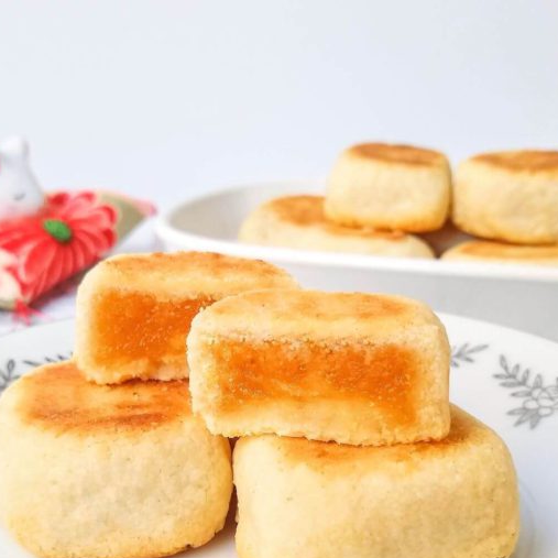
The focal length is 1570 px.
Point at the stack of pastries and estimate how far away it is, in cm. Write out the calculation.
Pixel: (287, 412)
Edges: (1, 398), (512, 473)
Size in the image = √((512 − 1)² + (473 − 398)²) = 516 px
Actual size ≈ 10.1 cm
Distance from the camera = focal length × actual size ÷ size in the image = 1570 × 10.1 ÷ 516 = 30.7 cm
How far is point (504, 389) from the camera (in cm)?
36.0
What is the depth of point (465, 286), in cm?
40.8
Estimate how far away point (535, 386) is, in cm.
35.8
